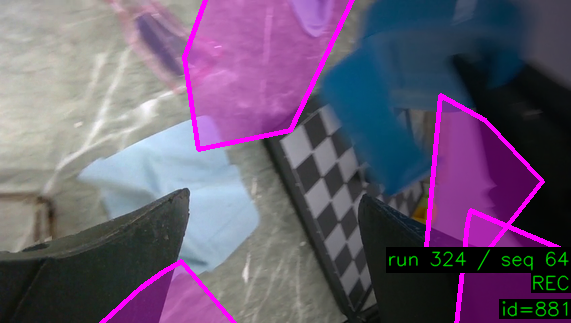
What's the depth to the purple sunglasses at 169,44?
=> roughly 230 millimeters
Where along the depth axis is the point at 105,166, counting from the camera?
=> roughly 202 millimeters
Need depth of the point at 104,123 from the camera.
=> roughly 202 millimeters
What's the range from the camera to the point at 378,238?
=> roughly 118 millimeters
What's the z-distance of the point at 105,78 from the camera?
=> roughly 201 millimeters
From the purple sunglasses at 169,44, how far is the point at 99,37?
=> roughly 49 millimeters
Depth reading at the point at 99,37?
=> roughly 197 millimeters
